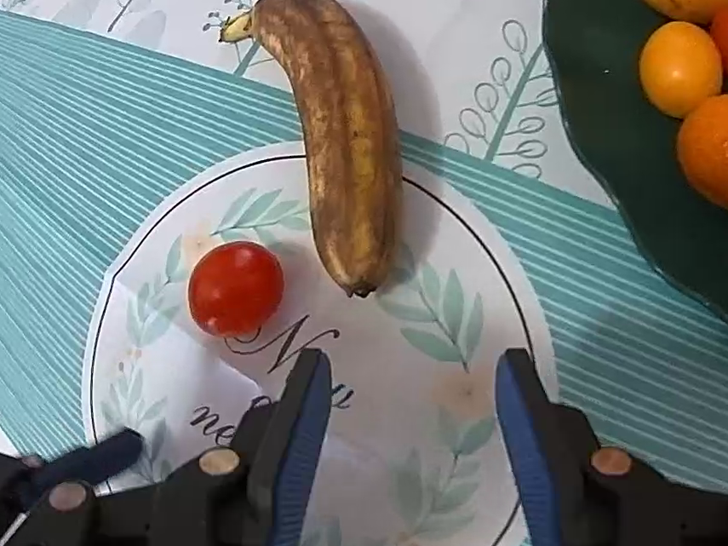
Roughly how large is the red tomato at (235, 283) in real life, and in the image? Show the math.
Physical size ≈ 3.4 cm
Endpoints: (235, 241), (235, 336)
Size in the image = 336 − 241 = 95 px
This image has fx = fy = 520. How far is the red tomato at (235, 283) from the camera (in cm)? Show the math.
Depth = focal length × physical size ÷ size in the image = 520 × 3.4 ÷ 95 = 18.6 cm
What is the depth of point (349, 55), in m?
0.180
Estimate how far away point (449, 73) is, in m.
0.207
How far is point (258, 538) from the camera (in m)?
0.064
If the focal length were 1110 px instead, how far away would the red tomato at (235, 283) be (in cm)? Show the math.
Depth = focal length × physical size ÷ size in the image = 1110 × 3.4 ÷ 95 = 39.7 cm
